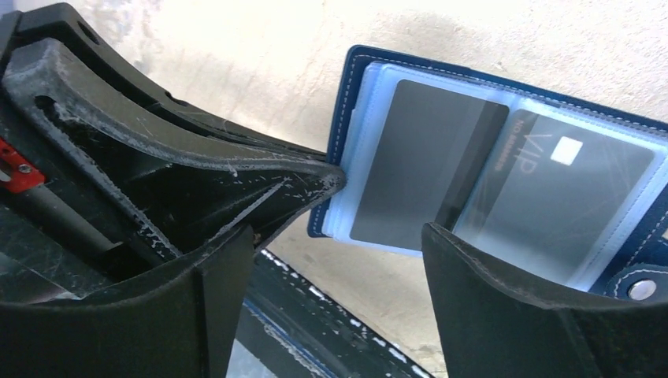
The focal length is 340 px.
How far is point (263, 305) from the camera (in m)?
0.290
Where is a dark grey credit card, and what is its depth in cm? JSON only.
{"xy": [443, 125], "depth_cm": 15.5}
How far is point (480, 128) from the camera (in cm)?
15.6
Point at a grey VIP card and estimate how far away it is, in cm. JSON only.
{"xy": [562, 173], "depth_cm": 14.8}
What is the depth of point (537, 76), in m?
0.151
